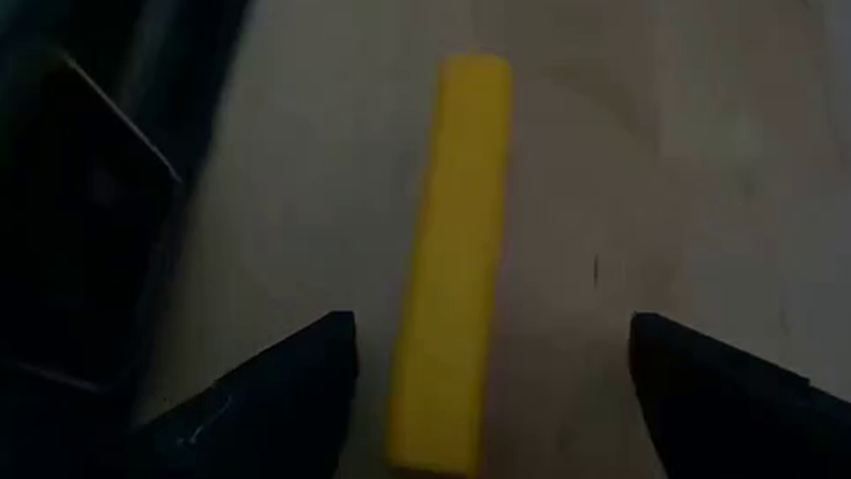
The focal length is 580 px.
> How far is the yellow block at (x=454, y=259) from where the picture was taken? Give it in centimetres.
about 10.2 cm
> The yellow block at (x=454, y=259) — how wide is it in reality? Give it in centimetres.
about 1.5 cm
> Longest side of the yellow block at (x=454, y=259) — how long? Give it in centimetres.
about 8.0 cm
